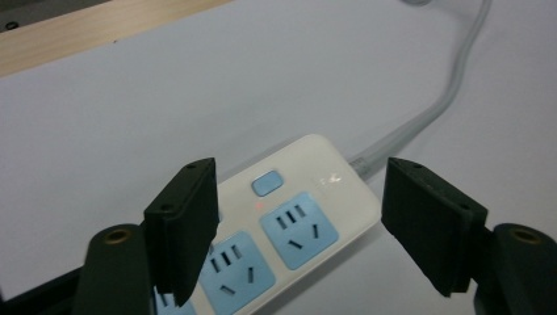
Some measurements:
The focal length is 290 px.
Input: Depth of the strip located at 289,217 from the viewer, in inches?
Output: About 6.4 inches from the camera.
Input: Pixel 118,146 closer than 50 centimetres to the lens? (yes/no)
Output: yes
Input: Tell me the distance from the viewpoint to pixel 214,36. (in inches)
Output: The camera is 11.0 inches from pixel 214,36.
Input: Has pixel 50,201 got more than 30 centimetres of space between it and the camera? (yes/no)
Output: no
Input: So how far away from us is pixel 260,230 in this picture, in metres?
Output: That's 0.159 metres.
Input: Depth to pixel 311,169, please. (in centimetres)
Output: About 17.7 centimetres from the camera.
